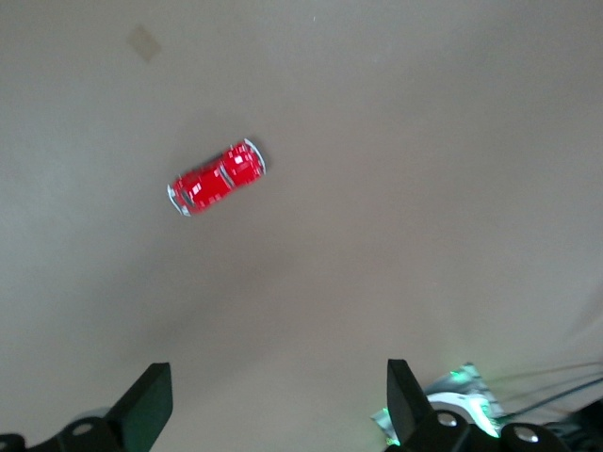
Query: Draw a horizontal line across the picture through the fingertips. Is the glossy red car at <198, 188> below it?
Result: Nope
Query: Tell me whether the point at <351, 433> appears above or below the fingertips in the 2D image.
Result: Below
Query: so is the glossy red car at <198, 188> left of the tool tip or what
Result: Yep
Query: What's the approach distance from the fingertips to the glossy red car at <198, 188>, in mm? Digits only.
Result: 256
